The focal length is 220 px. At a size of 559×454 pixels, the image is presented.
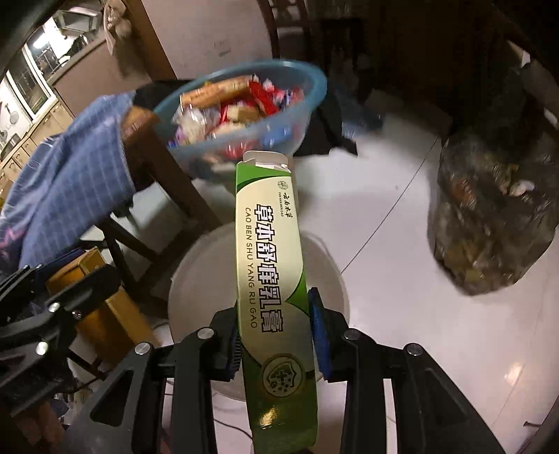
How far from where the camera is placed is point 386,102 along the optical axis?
0.837 m

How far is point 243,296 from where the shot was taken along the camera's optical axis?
93mm

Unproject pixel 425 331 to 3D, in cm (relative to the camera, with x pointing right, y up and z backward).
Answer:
(36.4, -23.2, -41.1)

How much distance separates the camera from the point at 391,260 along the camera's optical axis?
1.677ft

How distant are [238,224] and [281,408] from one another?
0.301 feet

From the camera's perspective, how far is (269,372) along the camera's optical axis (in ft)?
0.267

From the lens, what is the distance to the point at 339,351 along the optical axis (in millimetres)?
72

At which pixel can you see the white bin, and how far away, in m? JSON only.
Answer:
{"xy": [335, 276], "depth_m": 0.261}

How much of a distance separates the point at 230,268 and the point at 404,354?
35.7 centimetres

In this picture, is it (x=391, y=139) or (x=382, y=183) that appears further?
(x=391, y=139)

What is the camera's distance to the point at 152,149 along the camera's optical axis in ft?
0.630

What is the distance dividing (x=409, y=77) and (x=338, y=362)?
1064 mm

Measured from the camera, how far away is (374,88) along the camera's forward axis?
671 millimetres

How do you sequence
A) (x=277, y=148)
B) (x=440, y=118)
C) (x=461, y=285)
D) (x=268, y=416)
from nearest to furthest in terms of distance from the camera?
(x=268, y=416) < (x=277, y=148) < (x=461, y=285) < (x=440, y=118)

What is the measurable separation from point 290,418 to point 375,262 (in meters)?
0.508

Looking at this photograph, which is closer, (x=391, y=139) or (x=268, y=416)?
(x=268, y=416)

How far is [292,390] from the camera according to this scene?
0.080 metres

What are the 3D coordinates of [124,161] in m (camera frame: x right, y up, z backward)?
(-0.143, 0.071, -0.152)
